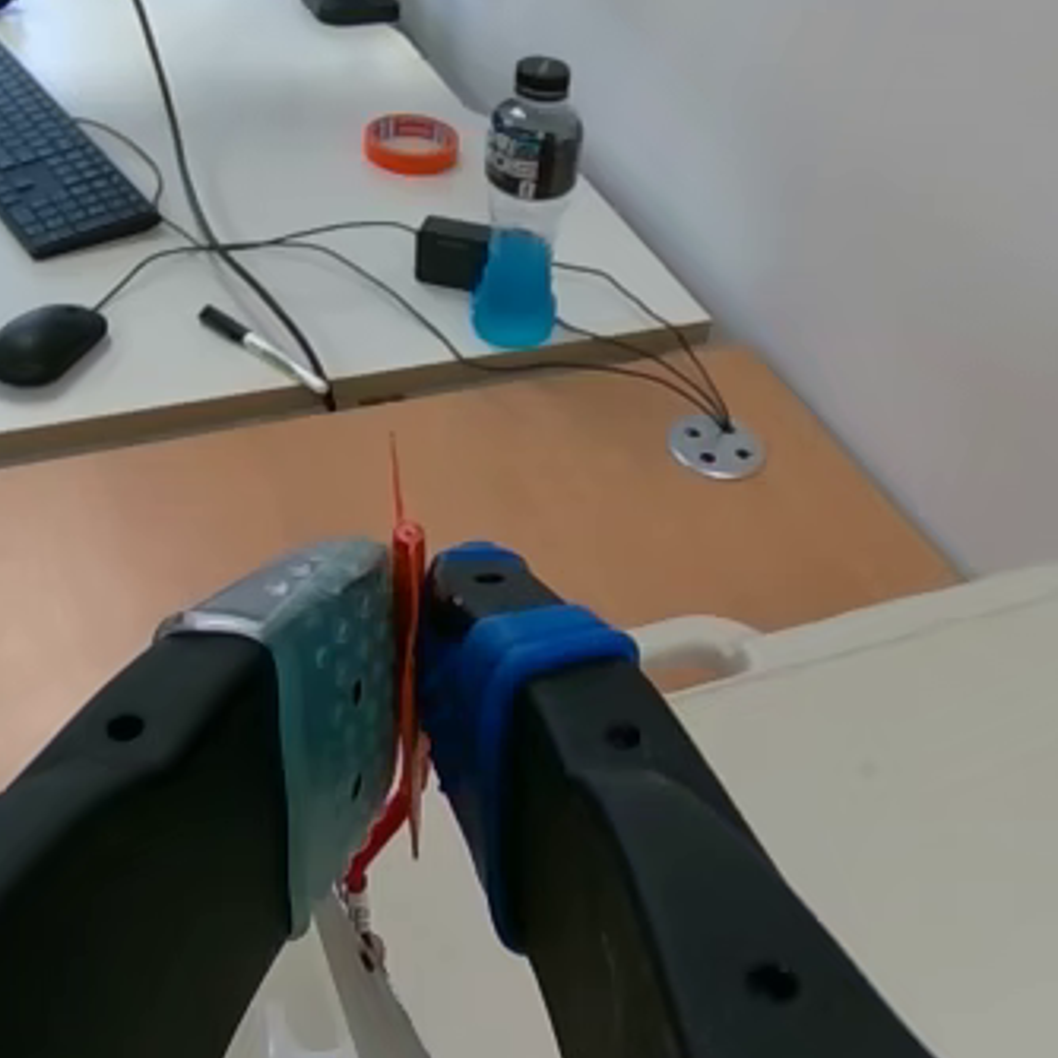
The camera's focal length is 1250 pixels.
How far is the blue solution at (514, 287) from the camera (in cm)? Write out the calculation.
Real span ≈ 9.1 cm
Edges: (514, 232), (514, 346)
Span in the image = 346 − 232 = 114 px
Distance = focal length × real span ÷ span in the image = 1250 × 9.1 ÷ 114 = 99.8 cm
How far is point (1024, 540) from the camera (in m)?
0.824
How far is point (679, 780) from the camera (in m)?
0.086
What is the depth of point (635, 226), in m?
1.198
